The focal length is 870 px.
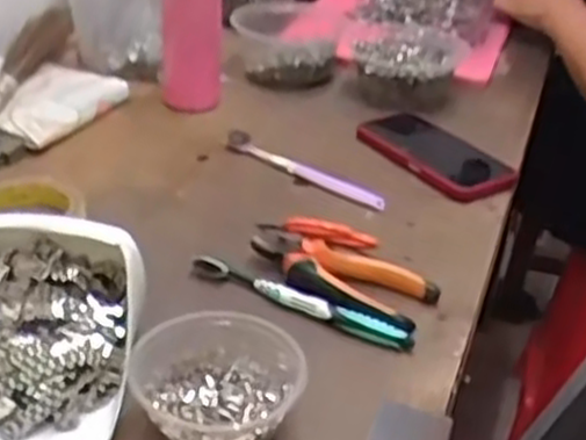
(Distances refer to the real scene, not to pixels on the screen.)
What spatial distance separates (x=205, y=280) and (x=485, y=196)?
0.942 ft

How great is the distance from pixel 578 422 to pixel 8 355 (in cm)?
61.3

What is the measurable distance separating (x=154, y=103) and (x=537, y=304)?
116.5 cm

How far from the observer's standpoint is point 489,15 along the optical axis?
1.226 metres

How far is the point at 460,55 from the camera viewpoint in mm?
1053

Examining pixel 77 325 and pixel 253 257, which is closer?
pixel 77 325

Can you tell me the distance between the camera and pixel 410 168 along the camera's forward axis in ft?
2.806

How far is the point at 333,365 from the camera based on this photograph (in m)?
0.639

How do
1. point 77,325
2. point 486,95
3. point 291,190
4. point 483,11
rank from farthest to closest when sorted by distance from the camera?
1. point 483,11
2. point 486,95
3. point 291,190
4. point 77,325

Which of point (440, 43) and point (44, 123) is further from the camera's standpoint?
point (440, 43)

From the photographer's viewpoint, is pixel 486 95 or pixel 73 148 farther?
pixel 486 95

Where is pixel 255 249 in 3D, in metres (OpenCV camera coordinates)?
(-0.030, 0.024, 0.704)

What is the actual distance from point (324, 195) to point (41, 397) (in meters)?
0.374

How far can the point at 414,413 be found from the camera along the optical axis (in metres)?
0.559

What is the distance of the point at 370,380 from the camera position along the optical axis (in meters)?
0.623

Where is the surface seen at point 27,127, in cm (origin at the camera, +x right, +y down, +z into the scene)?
(-25.8, -9.0, 85.2)

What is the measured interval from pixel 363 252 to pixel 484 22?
2.099ft

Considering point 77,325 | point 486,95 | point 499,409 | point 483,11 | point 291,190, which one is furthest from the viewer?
point 499,409

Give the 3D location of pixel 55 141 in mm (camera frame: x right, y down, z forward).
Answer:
(-234, -77, 860)

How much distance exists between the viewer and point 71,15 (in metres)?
1.007

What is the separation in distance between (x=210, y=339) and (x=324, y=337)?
0.107 m

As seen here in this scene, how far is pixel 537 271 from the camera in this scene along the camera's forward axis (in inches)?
70.59

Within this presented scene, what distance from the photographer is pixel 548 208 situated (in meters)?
1.294
